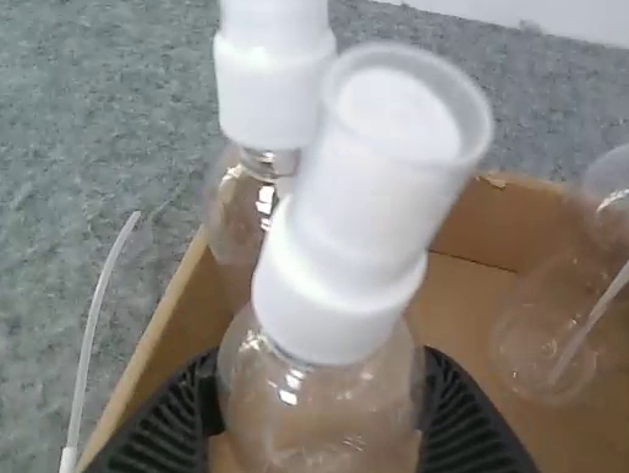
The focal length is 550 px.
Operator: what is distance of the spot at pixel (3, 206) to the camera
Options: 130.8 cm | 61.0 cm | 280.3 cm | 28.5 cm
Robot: 28.5 cm
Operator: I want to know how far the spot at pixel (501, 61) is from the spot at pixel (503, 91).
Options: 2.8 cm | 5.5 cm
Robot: 2.8 cm
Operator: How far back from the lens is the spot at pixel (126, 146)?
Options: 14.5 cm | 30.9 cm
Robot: 30.9 cm
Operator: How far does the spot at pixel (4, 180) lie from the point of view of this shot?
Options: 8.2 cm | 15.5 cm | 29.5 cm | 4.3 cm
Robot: 29.5 cm
